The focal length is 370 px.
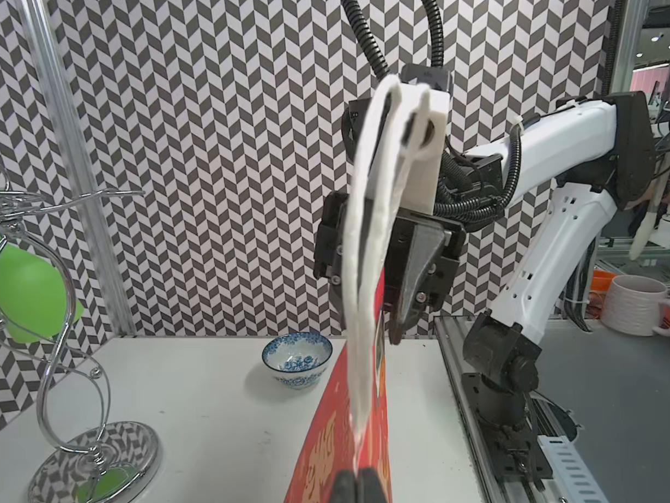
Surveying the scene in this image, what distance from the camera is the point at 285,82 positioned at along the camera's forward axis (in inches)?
27.29

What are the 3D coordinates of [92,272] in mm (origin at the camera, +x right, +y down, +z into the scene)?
(-514, 46, 785)

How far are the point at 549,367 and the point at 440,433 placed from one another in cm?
25.4

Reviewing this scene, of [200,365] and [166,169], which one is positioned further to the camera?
[166,169]

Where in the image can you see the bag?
(325,463)

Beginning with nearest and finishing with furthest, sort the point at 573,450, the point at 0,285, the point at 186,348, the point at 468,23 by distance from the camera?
the point at 0,285 → the point at 573,450 → the point at 468,23 → the point at 186,348

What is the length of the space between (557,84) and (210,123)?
638 mm

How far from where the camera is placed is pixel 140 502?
43.1cm

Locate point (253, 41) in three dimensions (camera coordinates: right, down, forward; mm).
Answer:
(-142, -350, 677)

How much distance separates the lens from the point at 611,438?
47.8 cm

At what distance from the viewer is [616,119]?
39.8 cm

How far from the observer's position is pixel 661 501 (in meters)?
0.39

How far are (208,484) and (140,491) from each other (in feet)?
0.27

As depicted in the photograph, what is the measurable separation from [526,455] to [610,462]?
0.349ft

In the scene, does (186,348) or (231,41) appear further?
(186,348)

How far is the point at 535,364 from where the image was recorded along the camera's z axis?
45.4 centimetres

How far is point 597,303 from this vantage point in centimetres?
76.5

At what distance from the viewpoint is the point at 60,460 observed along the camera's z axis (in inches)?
18.45
